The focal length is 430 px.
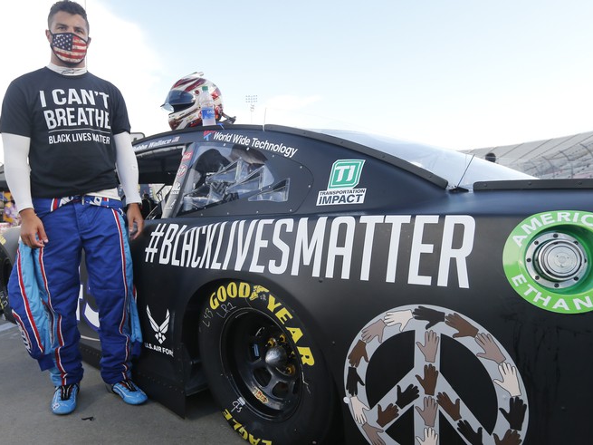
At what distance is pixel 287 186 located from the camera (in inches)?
63.5

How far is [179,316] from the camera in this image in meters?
1.83

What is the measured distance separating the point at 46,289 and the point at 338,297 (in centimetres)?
148

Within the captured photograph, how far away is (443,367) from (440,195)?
50 cm

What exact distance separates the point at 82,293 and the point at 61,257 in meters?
0.45

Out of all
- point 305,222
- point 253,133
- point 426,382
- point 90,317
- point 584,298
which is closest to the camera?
point 584,298

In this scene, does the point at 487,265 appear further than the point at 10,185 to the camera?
No

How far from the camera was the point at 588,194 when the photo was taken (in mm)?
1088

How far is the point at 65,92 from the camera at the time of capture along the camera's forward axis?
2.01m

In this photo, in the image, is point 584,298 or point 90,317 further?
point 90,317

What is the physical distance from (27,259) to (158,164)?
130 cm

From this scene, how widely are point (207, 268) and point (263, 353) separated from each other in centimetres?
42

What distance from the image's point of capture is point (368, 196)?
1.39m

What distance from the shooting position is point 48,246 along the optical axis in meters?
1.98

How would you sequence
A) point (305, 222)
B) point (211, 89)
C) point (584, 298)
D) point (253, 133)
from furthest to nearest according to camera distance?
point (211, 89) → point (253, 133) → point (305, 222) → point (584, 298)

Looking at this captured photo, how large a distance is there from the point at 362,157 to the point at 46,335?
68.5 inches

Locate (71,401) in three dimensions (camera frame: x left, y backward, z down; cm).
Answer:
(111, -207, 88)

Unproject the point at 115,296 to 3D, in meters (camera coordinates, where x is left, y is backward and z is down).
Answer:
(0.87, -2.03, 0.36)

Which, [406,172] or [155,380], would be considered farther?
[155,380]

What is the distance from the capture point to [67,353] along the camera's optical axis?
6.87ft

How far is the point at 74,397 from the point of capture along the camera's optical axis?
2108mm

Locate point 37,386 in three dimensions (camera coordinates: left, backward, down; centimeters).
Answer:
(147, -238, 93)

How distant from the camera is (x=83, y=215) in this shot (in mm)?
2035
